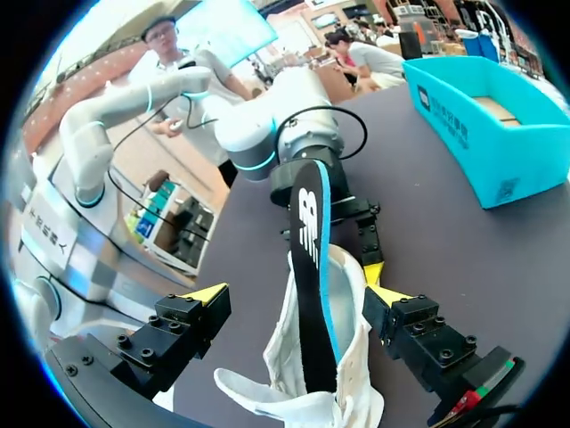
From the lens, the point at (x=377, y=172) is about 13.0 inches away.
The camera sees the point at (x=363, y=69) at a depth of 46.6 inches.
The nearer to the camera, of the point at (x=175, y=206) and the point at (x=263, y=216), is the point at (x=263, y=216).
The point at (x=363, y=69) and the point at (x=263, y=216) are 65.1 inches apart.
The distance separating the point at (x=284, y=254) and the point at (x=389, y=94) is roughly 24.0 inches.
